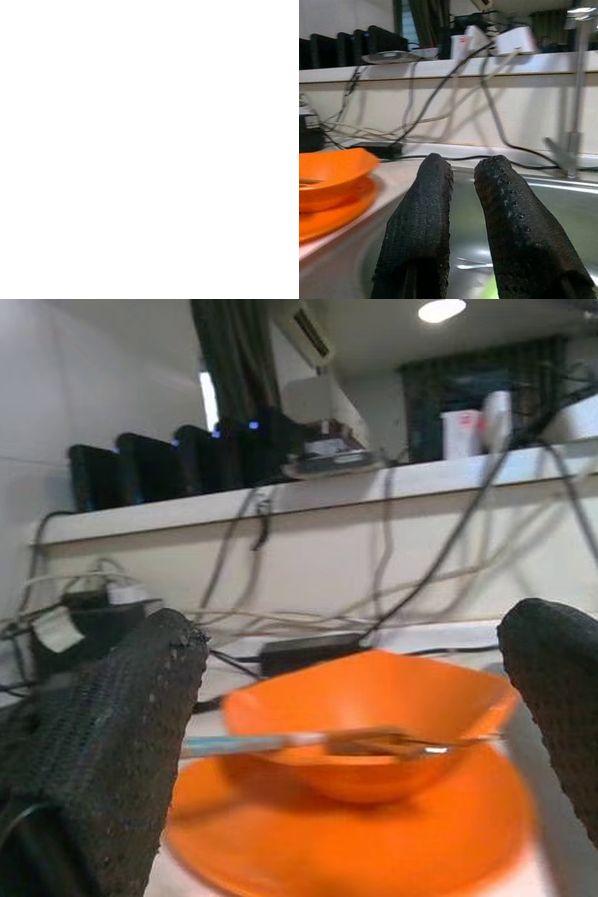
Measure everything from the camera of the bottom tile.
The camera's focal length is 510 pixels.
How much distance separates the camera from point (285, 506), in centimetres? Approx. 65.3 cm
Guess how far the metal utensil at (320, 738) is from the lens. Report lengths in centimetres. Approx. 30.8 cm
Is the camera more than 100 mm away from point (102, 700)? No
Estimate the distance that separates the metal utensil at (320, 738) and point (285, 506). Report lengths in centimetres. Approx. 40.2 cm
